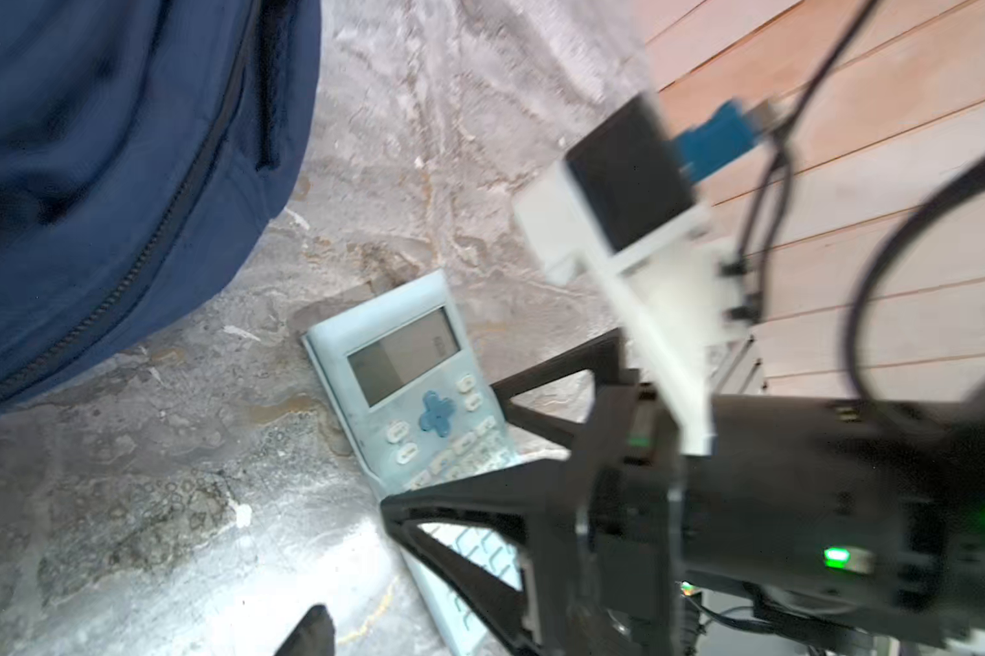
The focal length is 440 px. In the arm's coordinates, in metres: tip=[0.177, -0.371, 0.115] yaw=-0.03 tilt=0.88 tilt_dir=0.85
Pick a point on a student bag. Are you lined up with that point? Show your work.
Student bag: pixel (42, 175)
Where the gripper would land if lowered vertically: (287, 545)
Offset right in the picture ≈ -0.075 m
Offset up in the picture ≈ 0.079 m
Picture right, in the arm's axes = (cos(yaw), sin(yaw)) = (cos(-0.03), sin(-0.03)) = (1.000, -0.030)
Picture up, in the arm's axes = (-sin(yaw), cos(yaw)) = (0.030, 1.000)
Move = offset right × picture right + offset up × picture up = -0.075 × (1.000, -0.030) + 0.079 × (0.030, 1.000) = (-0.073, 0.081) m
Target = tip + move = (0.177, -0.371) + (-0.073, 0.081) = (0.104, -0.290) m
Length of the move = √((-0.073)² + 0.081²) = 0.109 m
Lined up (within 0.02 m)? 0.109 ≥ 0.02, so no
